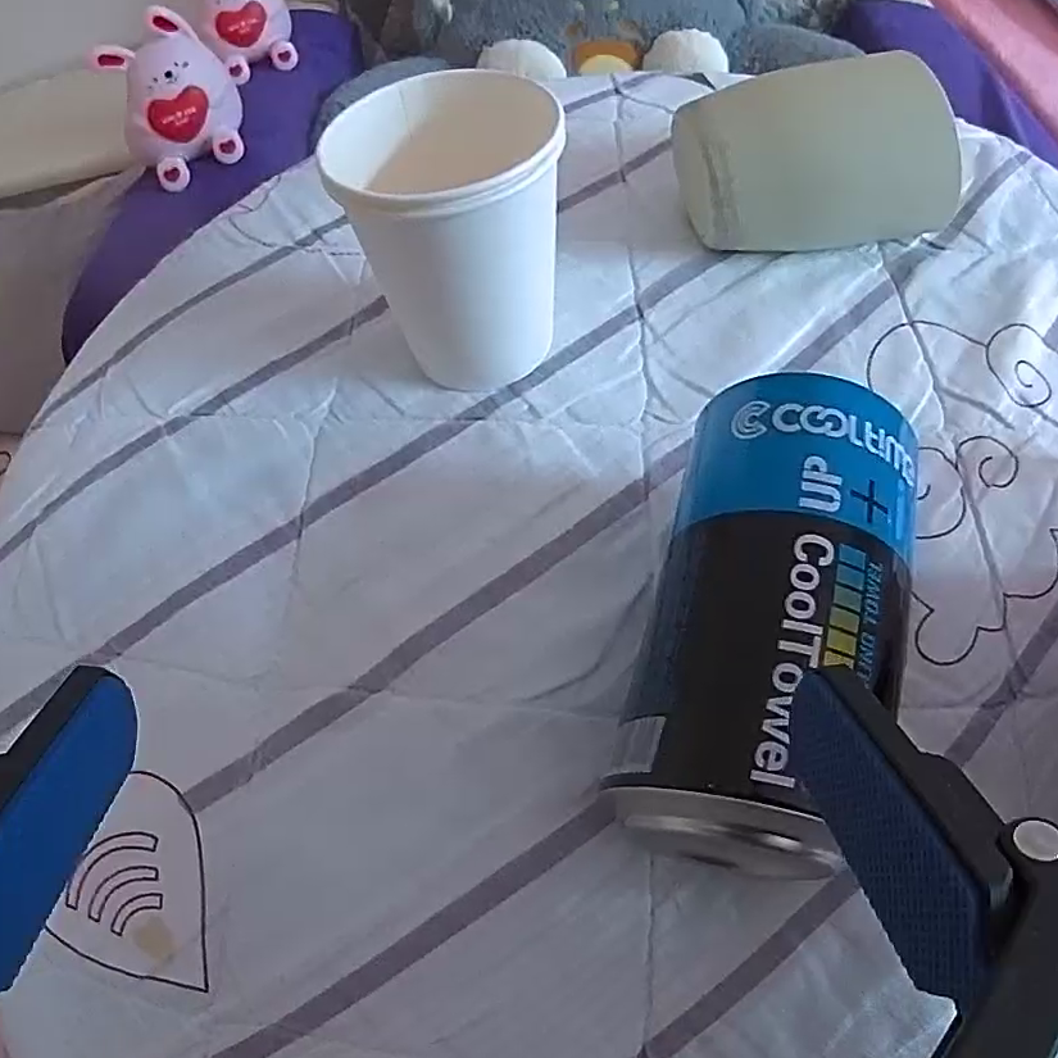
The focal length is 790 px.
Question: Which one is closer to the lens, the white paper cup near (435, 223) or the striped quilt near (357, 947), in this image?
Answer: The striped quilt

Question: I'm wondering whether the white paper cup near (435, 223) is less wide than 4.8 cm.
Answer: No

Question: how far away is the striped quilt near (357, 947) from the white paper cup near (435, 223)
Answer: Roughly 19.0 cm

Question: how long the white paper cup near (435, 223) is?
Answer: Roughly 10.3 cm

